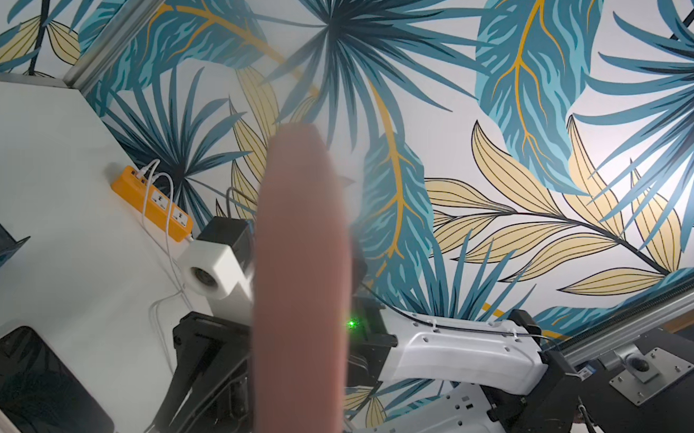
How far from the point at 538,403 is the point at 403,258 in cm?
38.4

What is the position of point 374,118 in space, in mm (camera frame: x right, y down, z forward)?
(47, -171, 686)

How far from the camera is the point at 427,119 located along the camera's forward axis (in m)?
0.686

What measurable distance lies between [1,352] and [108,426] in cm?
13.0

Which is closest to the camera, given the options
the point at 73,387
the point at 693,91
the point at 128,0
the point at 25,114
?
the point at 73,387

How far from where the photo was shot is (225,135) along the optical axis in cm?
69.6

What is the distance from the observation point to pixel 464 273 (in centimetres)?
76.3

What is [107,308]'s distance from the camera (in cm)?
42.7

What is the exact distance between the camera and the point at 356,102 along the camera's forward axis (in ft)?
2.229

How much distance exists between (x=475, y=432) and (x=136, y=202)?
60.3 centimetres

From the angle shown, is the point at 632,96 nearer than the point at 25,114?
No

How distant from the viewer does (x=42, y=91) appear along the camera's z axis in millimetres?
539

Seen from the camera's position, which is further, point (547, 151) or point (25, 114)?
point (547, 151)

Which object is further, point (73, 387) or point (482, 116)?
point (482, 116)

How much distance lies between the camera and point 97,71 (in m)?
0.650

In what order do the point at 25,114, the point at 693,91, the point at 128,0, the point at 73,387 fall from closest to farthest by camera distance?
the point at 73,387
the point at 25,114
the point at 128,0
the point at 693,91

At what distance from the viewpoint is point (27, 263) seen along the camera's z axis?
0.363 metres

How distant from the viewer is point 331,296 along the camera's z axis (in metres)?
0.052

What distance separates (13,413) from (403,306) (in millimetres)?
661

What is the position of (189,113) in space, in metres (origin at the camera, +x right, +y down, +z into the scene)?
(-0.322, -0.197, 0.686)

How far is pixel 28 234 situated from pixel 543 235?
0.842m

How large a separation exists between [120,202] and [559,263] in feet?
2.709

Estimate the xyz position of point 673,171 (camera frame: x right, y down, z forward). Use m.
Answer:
(0.551, -0.070, 0.711)
